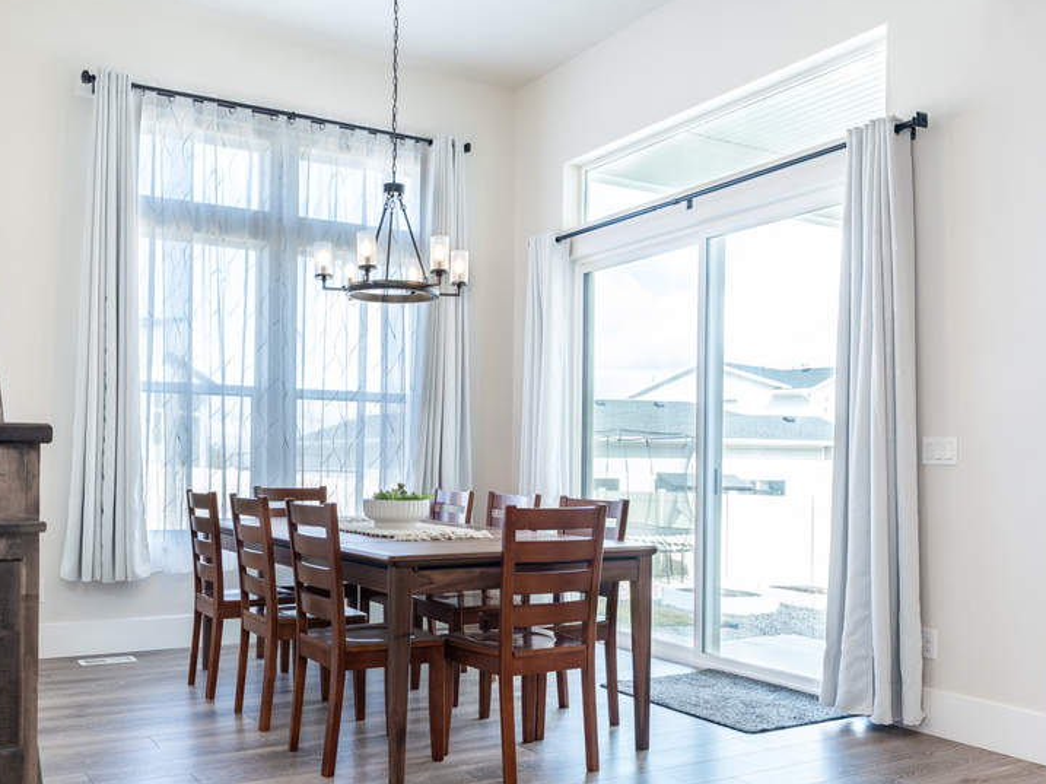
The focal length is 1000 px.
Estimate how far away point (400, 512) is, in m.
4.684
